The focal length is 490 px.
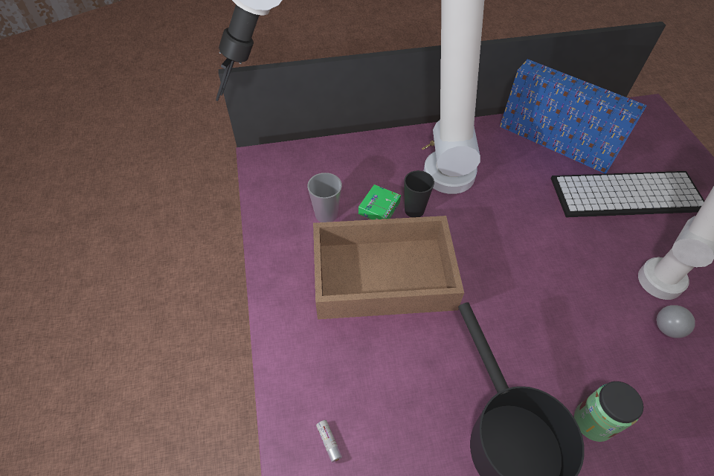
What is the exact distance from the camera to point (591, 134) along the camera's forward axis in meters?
1.248

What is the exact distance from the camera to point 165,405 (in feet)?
5.318

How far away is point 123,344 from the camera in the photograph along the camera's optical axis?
5.723ft

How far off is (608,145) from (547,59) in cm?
37.7

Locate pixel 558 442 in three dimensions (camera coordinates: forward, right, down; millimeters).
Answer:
(895, 366, 370)

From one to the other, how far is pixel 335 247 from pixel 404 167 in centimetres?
31.3

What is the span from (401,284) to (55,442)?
4.137 feet

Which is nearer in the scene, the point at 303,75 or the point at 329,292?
the point at 329,292

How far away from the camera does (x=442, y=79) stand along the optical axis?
1.034 m

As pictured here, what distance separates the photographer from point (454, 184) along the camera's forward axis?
1.226m

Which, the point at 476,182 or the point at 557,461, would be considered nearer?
the point at 557,461

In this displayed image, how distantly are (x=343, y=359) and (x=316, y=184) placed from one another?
41.2 cm

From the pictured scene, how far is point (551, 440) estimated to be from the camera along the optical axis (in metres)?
0.900

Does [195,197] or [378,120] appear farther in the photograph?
[195,197]

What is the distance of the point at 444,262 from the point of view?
1.101 meters

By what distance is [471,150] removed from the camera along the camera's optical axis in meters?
1.143

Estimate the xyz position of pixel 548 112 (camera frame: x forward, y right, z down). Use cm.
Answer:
(128.0, 49.6, -32.5)
